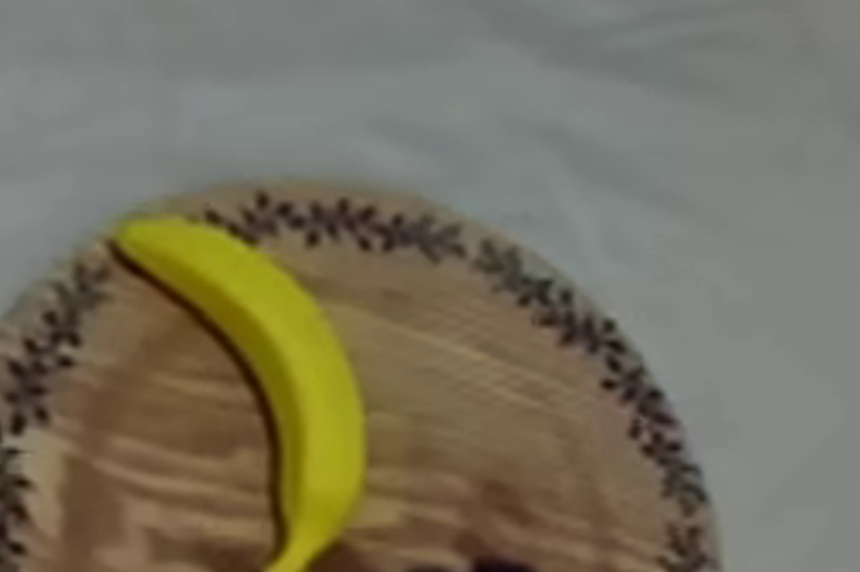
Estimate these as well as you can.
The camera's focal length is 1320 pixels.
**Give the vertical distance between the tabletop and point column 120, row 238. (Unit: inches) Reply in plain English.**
Its height is 0.8 inches.

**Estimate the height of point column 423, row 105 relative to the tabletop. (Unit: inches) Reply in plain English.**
It's 0.0 inches up.

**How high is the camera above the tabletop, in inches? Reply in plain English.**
It's 17.8 inches up.

